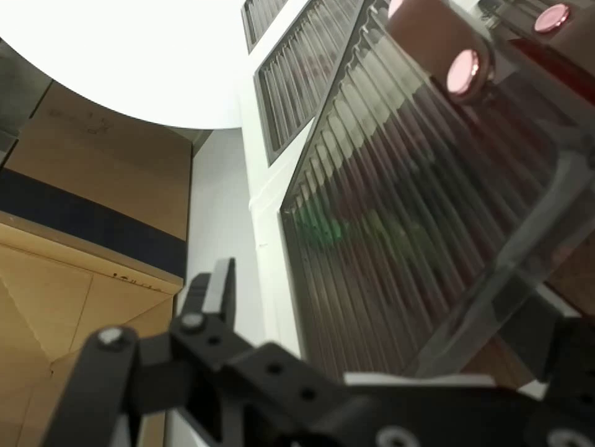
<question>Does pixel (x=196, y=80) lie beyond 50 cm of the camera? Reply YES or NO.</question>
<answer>YES.</answer>
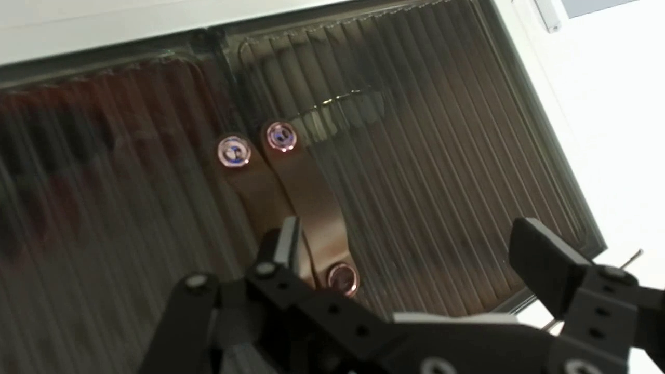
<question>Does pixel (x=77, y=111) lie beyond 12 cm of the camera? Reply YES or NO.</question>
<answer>YES.</answer>
